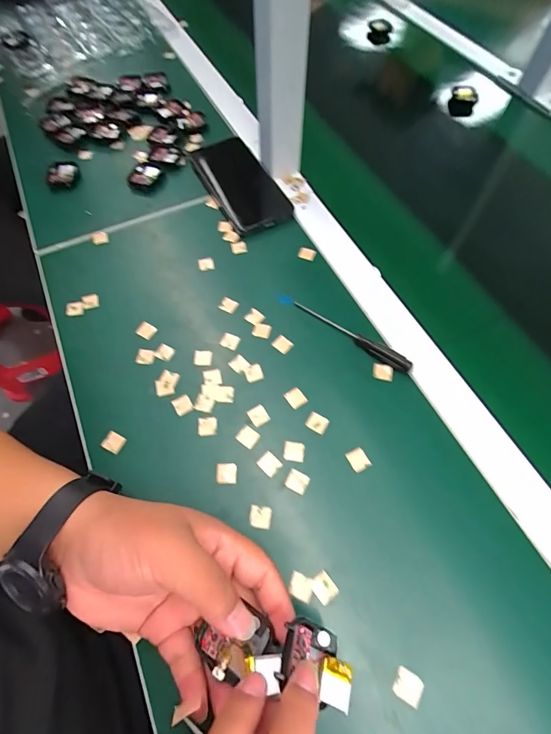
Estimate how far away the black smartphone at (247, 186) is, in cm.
46.1
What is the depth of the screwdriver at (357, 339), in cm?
36.2
